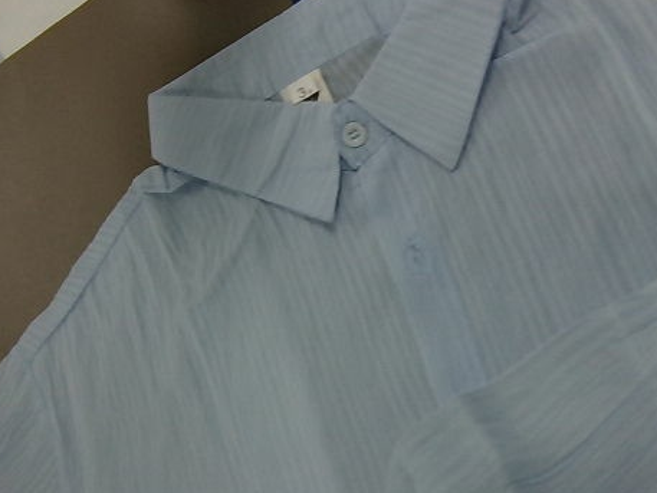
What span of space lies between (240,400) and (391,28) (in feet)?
0.68

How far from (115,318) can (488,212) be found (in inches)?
8.77

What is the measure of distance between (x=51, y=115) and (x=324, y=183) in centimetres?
20.1

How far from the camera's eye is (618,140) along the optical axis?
0.28m

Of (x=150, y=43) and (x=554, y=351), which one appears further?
(x=150, y=43)

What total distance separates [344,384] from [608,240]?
0.14 metres

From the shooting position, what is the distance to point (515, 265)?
0.30 meters

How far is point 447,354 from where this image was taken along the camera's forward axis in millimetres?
309

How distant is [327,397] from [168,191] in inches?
5.81

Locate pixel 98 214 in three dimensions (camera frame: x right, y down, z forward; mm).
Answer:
(-139, -19, 401)

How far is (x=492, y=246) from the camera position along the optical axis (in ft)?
1.00

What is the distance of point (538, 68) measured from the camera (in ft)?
0.98

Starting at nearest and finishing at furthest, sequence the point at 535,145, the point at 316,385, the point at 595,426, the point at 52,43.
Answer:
the point at 595,426 → the point at 535,145 → the point at 316,385 → the point at 52,43

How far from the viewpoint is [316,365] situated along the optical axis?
33.6cm

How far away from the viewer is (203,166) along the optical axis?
36.9 cm

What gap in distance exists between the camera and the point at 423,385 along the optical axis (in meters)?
0.31

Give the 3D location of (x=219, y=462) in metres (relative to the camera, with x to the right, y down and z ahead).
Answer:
(-0.057, 0.113, 0.353)

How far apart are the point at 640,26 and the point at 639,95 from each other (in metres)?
0.03

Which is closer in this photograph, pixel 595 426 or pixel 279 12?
pixel 595 426

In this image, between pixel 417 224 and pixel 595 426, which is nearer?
pixel 595 426

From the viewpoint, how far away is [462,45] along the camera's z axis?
0.31 m

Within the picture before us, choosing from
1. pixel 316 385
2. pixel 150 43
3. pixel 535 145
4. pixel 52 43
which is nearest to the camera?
pixel 535 145

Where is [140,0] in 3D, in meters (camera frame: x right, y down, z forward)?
(-0.114, -0.150, 0.398)
